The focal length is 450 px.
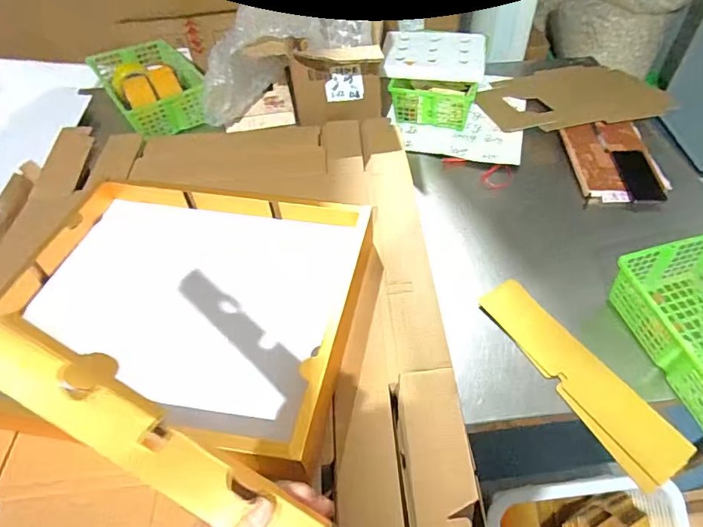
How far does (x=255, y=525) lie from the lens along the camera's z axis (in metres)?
0.31

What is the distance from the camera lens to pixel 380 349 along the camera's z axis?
621mm

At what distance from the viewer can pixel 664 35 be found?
202.4 centimetres

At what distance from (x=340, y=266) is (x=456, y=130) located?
25.11 inches

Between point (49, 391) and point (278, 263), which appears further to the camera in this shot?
point (278, 263)

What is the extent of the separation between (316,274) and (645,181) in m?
0.73

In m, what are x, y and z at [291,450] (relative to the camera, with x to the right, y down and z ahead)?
(-0.060, 0.189, 0.463)

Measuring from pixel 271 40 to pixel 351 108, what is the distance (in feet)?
0.69

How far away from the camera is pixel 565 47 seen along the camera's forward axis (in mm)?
2200

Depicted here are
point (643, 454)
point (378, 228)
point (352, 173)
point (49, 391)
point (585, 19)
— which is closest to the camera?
point (49, 391)

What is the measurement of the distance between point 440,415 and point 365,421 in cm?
9.5

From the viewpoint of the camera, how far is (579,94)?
1.09 metres

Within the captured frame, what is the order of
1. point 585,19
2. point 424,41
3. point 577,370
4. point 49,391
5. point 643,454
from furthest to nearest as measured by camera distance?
point 585,19 > point 424,41 > point 577,370 > point 643,454 > point 49,391

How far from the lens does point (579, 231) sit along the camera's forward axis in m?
0.89

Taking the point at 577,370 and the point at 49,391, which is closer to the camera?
the point at 49,391

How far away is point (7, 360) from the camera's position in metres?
0.34

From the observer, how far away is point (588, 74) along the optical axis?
1146 millimetres

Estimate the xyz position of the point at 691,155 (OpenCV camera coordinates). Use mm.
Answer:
(1544, -492, 1915)

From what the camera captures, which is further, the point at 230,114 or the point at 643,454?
the point at 230,114

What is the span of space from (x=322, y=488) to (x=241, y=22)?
3.075 feet

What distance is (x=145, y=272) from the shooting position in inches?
26.48

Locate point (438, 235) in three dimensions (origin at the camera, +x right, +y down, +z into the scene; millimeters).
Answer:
(175, -57, 892)

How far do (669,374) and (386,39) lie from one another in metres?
0.97
